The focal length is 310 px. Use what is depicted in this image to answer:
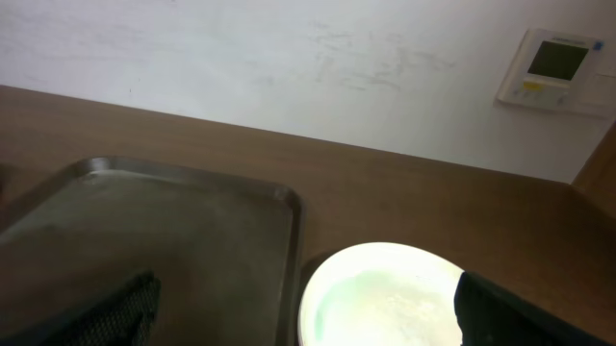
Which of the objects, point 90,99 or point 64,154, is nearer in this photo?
point 64,154

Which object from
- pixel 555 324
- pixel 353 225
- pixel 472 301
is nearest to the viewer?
pixel 555 324

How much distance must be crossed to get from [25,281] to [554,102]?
0.773 m

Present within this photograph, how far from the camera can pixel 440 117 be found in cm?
59.7

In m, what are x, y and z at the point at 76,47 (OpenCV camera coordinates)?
(-0.419, -0.228, 0.566)

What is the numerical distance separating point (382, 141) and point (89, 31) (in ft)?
1.908

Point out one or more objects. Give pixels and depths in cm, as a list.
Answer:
- wall panel [558,60]: 51.6 cm

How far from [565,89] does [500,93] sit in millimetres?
103

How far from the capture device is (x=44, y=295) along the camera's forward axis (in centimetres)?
25.5

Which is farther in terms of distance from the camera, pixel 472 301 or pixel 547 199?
pixel 547 199

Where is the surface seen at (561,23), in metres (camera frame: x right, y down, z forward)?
(0.415, -0.240, 0.501)

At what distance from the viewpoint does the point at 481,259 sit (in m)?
0.388

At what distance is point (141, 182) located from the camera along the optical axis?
0.409 m

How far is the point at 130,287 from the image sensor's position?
3.19 inches

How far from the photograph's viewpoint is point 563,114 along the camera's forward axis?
1.875ft

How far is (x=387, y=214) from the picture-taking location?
44.0 cm

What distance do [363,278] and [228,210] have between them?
18.2cm

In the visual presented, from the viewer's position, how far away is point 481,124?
1.953ft
